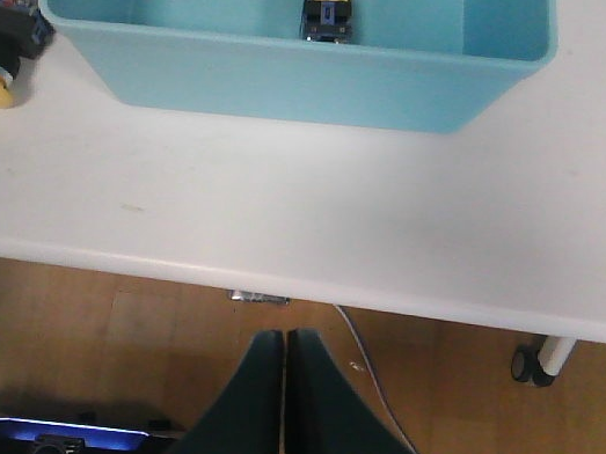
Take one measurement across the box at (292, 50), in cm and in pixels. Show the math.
Actual span ~ 22.2 cm
Edge pixels: (80, 50), (554, 50)
Span in the image = 554 - 80 = 474 px
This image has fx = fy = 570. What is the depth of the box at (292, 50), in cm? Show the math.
Distance from the camera = focal length * actual span / span in the image = 570 * 22.2 / 474 = 26.7 cm
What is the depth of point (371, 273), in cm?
33.7
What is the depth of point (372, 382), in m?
1.09
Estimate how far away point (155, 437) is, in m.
0.92
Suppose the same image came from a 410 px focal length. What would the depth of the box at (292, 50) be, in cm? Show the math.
Distance from the camera = focal length * actual span / span in the image = 410 * 22.2 / 474 = 19.2 cm
